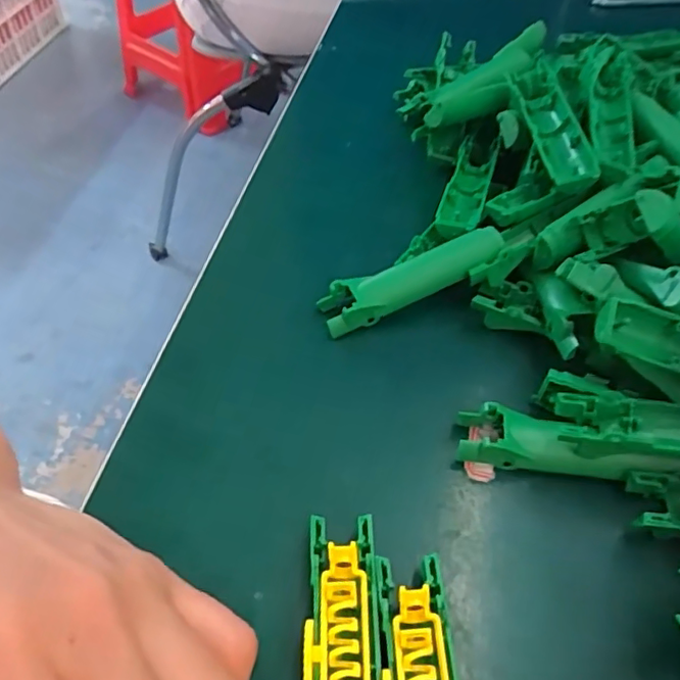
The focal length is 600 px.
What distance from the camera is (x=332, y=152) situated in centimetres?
32.9

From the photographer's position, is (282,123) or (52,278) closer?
(282,123)

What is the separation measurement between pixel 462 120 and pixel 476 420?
0.538 ft

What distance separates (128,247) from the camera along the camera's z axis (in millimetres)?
1336

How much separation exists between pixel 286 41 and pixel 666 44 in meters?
0.698

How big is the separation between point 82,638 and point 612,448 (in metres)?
0.155

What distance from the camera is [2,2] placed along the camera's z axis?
5.471ft

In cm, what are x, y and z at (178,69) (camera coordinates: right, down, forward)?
(-41.6, -69.3, 155.1)

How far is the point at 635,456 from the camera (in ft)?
0.647

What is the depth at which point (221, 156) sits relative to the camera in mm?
1562

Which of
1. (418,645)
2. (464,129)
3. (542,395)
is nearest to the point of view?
(418,645)

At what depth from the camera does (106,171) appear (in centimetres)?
146.5

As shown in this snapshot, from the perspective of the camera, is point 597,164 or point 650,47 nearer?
point 597,164

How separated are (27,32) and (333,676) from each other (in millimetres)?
2141

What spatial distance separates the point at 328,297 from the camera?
243 millimetres

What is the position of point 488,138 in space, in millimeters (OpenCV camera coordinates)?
(74, -101, 302)

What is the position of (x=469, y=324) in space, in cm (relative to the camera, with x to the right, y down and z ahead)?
(5.2, -0.6, 24.5)

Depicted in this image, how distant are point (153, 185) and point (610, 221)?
4.189 feet

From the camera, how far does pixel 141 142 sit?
1.537 m

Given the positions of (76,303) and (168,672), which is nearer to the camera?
(168,672)

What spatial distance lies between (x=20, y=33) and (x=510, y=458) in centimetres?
208.9

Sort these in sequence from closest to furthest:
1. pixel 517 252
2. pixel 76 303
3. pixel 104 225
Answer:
1. pixel 517 252
2. pixel 76 303
3. pixel 104 225

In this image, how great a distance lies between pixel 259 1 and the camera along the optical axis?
2.907 feet
